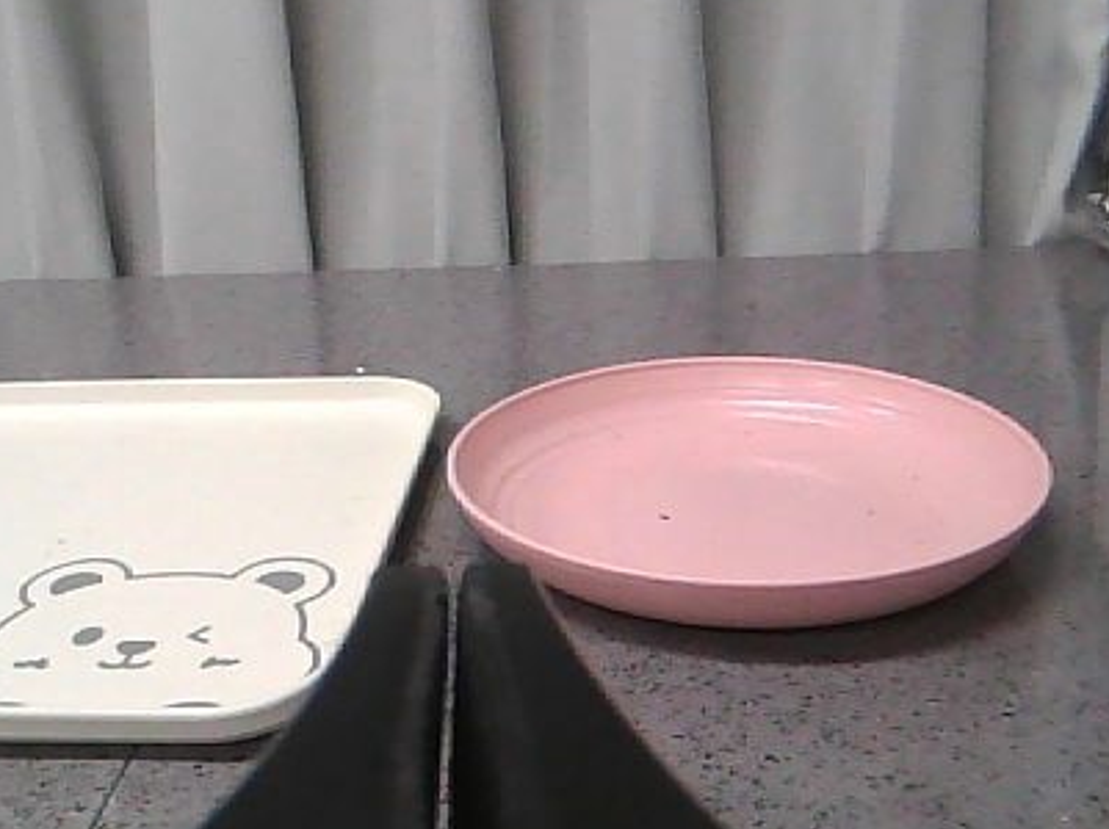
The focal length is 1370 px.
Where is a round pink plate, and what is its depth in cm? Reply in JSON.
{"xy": [673, 490], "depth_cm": 49.6}
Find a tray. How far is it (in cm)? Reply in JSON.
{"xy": [23, 559], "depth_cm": 47.9}
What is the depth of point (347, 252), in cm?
88.9
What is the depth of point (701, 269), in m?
0.83
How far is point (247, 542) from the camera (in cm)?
48.0
